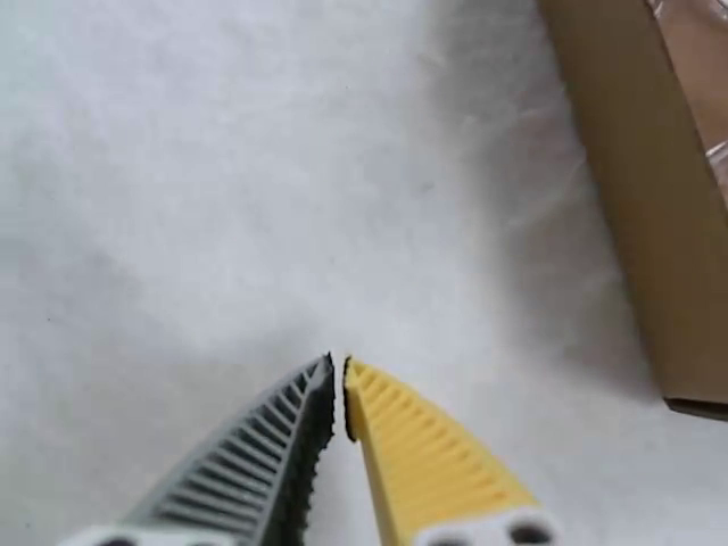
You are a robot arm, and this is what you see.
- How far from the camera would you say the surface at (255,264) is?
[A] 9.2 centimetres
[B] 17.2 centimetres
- B
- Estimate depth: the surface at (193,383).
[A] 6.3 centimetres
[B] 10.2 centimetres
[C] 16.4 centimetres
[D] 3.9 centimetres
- C
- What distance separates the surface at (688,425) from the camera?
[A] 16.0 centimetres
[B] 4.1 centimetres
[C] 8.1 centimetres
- A
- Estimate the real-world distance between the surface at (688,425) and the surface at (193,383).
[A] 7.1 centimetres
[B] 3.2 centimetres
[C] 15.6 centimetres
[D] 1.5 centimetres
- C
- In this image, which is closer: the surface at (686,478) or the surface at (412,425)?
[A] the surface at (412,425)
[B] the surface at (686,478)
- A
